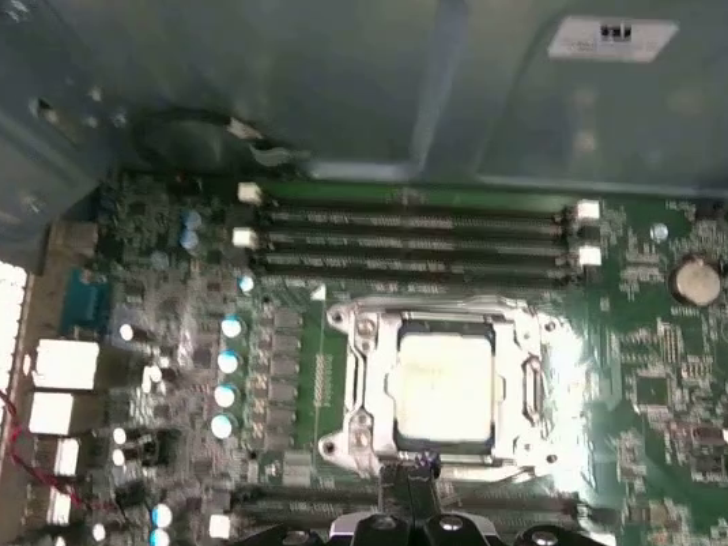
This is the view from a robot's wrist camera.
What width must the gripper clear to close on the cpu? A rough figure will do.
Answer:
5 centimeters
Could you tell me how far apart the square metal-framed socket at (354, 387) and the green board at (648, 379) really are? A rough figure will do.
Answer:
13 centimeters
